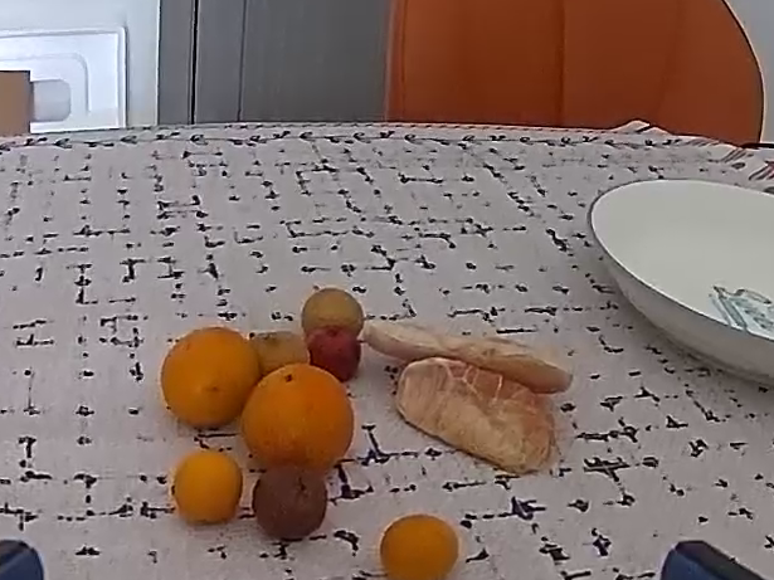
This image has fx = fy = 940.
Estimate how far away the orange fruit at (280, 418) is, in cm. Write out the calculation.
Actual size ≈ 4.0 cm
Opposite edges: (241, 418), (353, 418)
Size in the image = 353 - 241 = 112 px
Distance from the camera = focal length * actual size / size in the image = 940 * 4.0 / 112 = 33.6 cm
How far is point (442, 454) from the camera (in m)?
0.362
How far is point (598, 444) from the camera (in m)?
0.375
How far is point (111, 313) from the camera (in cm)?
41.9
